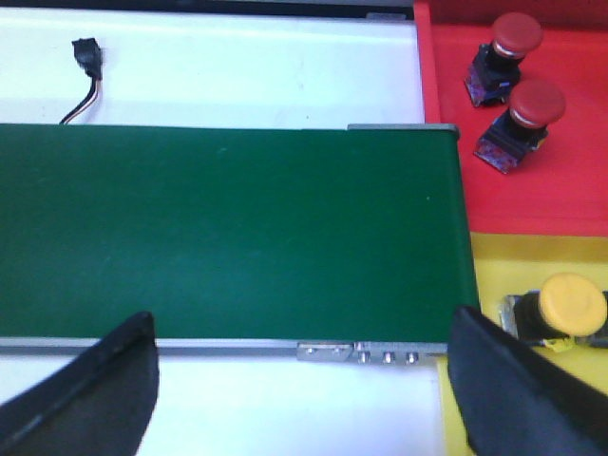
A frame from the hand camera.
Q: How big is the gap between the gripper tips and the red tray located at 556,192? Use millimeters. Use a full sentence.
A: The separation between the fingertips and the red tray located at 556,192 measures 348 millimeters.
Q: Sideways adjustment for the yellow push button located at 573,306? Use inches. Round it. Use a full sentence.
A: To line the gripper up with the yellow push button located at 573,306, it needs to move 6 inches to the right.
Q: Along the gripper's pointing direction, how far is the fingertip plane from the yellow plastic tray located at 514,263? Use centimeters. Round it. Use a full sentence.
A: Counting only the direction the gripper points, the yellow plastic tray located at 514,263 is ahead of the jaw tips by 23 centimeters.
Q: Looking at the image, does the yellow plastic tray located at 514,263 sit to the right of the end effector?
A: yes
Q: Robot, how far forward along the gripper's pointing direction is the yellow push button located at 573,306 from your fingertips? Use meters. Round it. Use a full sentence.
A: Along the tool axis, the yellow push button located at 573,306 sits beyond the tool tip by 0.14 meters.
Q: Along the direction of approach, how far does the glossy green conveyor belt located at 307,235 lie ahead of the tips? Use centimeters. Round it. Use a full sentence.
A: Along where the gripper points, the separation between its tips and the glossy green conveyor belt located at 307,235 is 18 centimeters.
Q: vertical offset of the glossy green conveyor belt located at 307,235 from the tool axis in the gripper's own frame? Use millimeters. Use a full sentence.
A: The TCP, moving up or down in the gripper's frame to center on the glossy green conveyor belt located at 307,235, needs to go 45 millimeters down.
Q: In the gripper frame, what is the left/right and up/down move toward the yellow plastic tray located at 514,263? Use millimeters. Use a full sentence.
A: The sideways and vertical offset from the gripper's axis to the yellow plastic tray located at 514,263 is 160 millimeters to the right and 90 millimeters down.
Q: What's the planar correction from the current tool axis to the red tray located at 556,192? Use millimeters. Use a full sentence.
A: The in-plane displacement from the gripper axis to the red tray located at 556,192 amounts to 206 millimeters to the right and 47 millimeters down.
